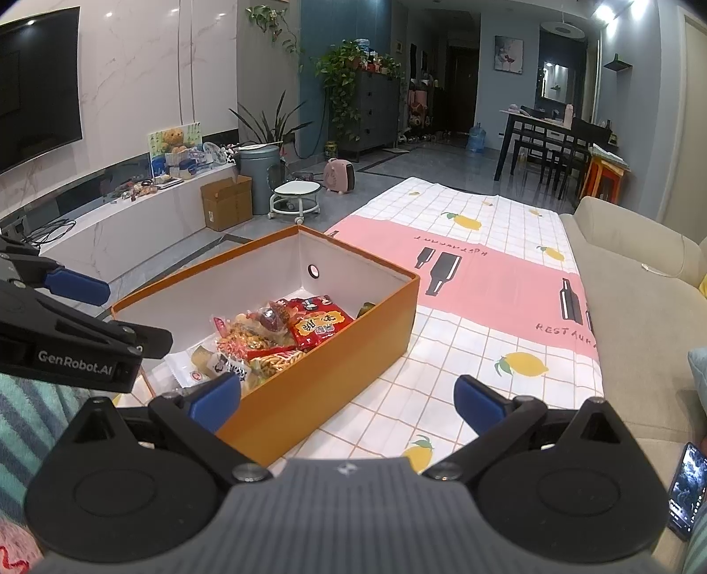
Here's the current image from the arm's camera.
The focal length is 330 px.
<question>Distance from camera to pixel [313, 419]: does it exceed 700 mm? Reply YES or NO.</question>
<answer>NO</answer>
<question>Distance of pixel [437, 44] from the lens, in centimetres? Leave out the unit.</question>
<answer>448.9</answer>
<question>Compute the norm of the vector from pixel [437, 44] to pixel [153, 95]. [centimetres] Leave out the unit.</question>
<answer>513.0</answer>
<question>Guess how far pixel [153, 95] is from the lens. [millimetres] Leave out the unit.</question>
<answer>1369</answer>
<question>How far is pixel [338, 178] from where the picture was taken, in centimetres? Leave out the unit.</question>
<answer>221.3</answer>
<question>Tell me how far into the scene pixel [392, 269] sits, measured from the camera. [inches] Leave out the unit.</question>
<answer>15.3</answer>
